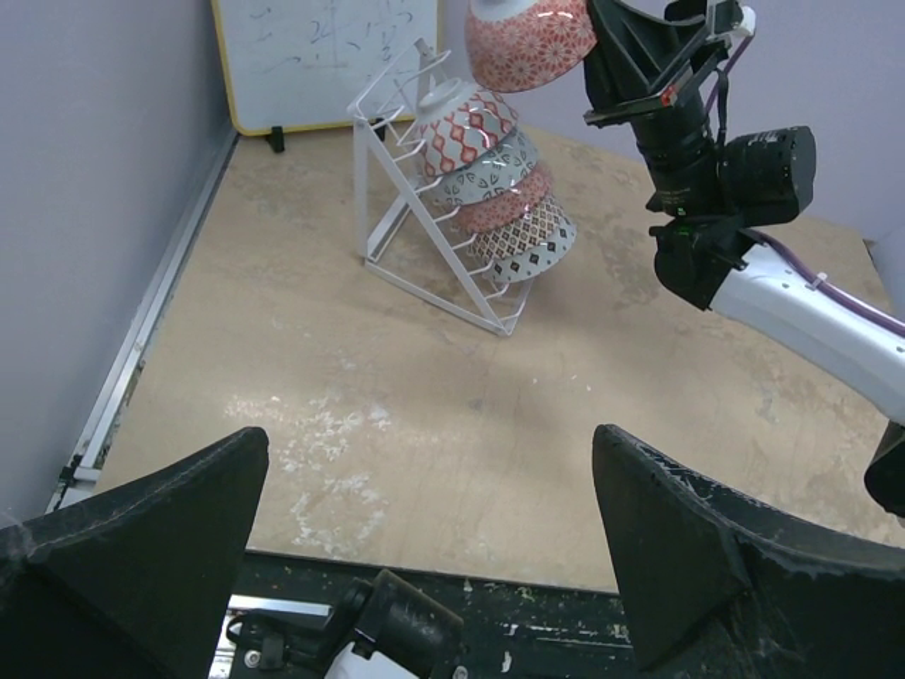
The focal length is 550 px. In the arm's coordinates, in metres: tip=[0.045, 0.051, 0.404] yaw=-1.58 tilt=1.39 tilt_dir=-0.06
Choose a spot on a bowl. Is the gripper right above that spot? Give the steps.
Bowl: pixel (523, 43)
Spot straight below the gripper: (316, 606)
Offset right in the image ≈ 0.074 m
Offset up in the image ≈ 0.320 m
Image right, in the arm's axes = (cos(yaw), sin(yaw)) = (cos(-1.58), sin(-1.58)) = (-0.009, -1.000)
Image up, in the arm's axes = (-sin(yaw), cos(yaw)) = (1.000, -0.009)
Move = offset right × image right + offset up × image up = 0.074 × (-0.009, -1.000) + 0.320 × (1.000, -0.009) = (0.319, -0.077) m
Target = tip + move = (0.045, 0.051) + (0.319, -0.077) = (0.364, -0.026) m
Length of the move = √(0.319² + (-0.077)²) = 0.328 m
Lined up (within 0.02 m)? 0.328 ≥ 0.02, so no
